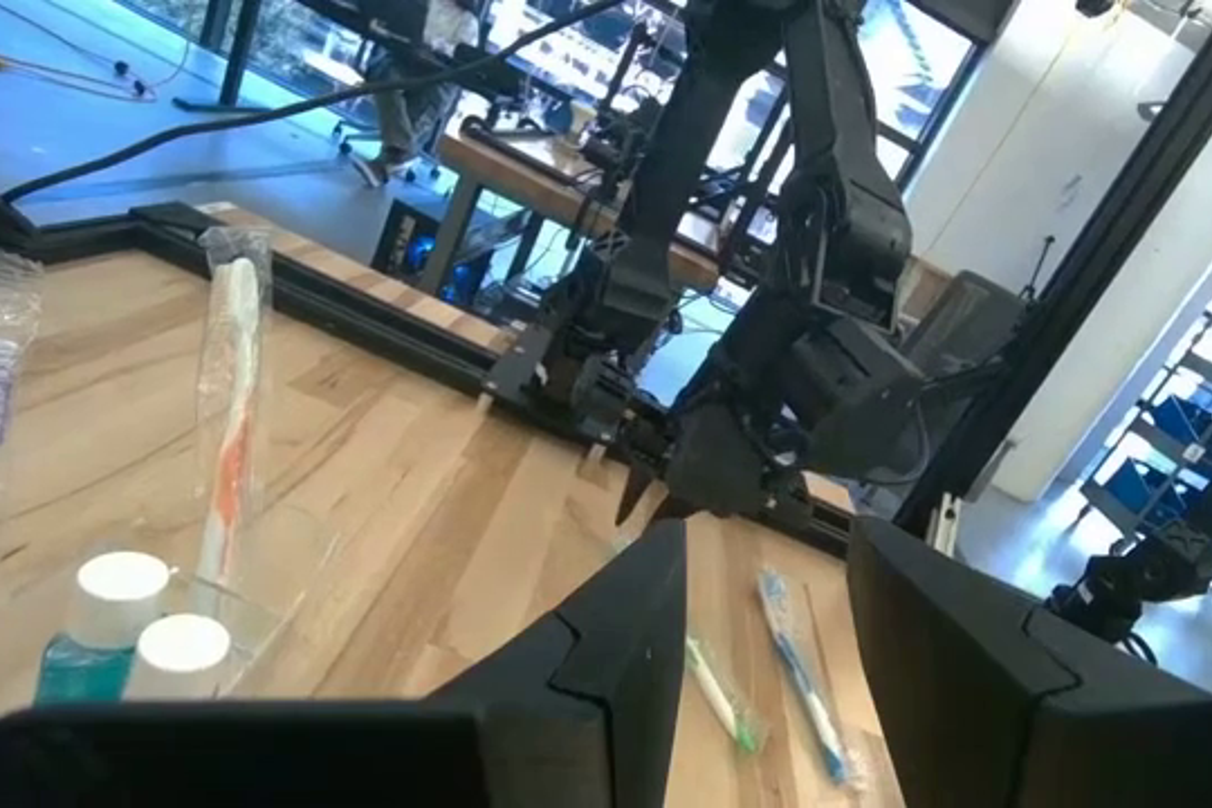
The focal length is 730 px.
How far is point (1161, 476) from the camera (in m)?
4.17
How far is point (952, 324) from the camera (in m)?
2.95
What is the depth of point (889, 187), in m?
0.44
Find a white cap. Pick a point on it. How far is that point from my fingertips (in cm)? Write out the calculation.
Where the fingertips would meet: at (776, 538), depth ≈ 11.0 cm
White cap: at (113, 609), depth ≈ 20.9 cm
Ahead = object depth − fingertip depth = 20.9 − 11.0 = 9.9 cm
Right of the fingertips ≈ -18.3 cm
Down from the fingertips ≈ 3.8 cm
Distance = √(ahead² + right² + down²) = √(9.9² + (-18.3)² + 3.8²) = 21.2 cm
